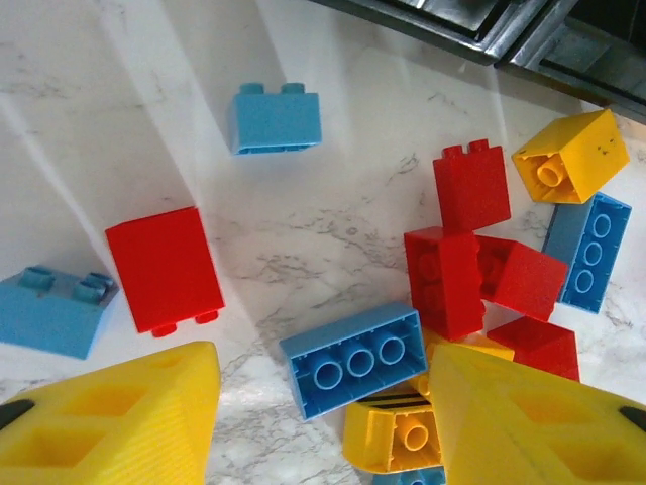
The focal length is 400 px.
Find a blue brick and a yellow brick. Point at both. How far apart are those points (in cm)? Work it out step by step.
Blue brick: pixel (353, 358), depth ≈ 18.5 cm
Yellow brick: pixel (577, 154), depth ≈ 19.2 cm
Offset in the image plane ≈ 14.8 cm
Depth offset = 19.2 − 18.5 = 0.7 cm
Straight-line distance = √(offset in the image plane² + depth offset²) = √(14.8² + 0.7²) = 14.8 cm
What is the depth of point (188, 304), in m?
0.142
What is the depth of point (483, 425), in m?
0.065
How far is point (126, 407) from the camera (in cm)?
7.2
